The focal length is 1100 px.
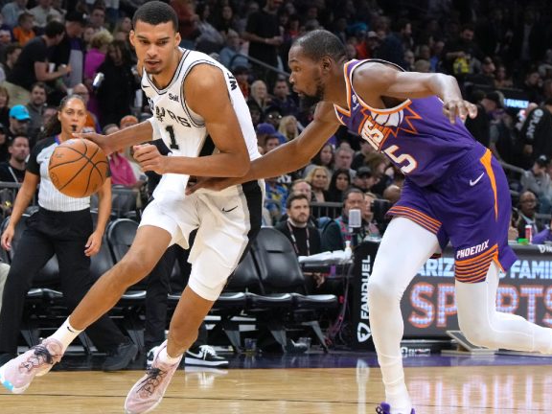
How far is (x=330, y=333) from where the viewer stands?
428 inches

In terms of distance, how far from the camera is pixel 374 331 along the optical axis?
5.30 metres

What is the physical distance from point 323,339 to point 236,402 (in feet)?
14.4

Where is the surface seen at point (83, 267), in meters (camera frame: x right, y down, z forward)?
(-1.46, 0.46, 8.39)

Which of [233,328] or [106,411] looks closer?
[106,411]

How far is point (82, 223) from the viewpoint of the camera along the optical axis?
328 inches

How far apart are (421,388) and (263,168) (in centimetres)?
251

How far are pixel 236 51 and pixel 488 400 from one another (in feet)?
36.2

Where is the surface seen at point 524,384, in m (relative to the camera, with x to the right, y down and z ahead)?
(1.80, 1.29, 8.00)

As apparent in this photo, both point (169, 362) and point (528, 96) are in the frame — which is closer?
point (169, 362)

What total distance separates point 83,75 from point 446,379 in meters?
7.72

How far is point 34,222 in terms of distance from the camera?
27.1 feet

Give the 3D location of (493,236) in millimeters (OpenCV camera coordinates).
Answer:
(1051, 142, 5349)

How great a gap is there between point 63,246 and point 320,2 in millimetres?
12691

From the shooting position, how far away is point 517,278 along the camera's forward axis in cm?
1097

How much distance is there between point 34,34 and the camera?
1460cm

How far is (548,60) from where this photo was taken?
74.9 feet

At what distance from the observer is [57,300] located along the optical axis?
915cm

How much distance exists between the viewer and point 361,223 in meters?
11.9

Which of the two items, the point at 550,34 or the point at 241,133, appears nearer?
the point at 241,133

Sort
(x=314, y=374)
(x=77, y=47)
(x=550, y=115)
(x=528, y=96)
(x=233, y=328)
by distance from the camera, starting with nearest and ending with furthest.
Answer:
(x=314, y=374)
(x=233, y=328)
(x=77, y=47)
(x=550, y=115)
(x=528, y=96)

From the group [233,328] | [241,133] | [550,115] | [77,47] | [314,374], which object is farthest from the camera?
[550,115]

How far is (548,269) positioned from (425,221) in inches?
248
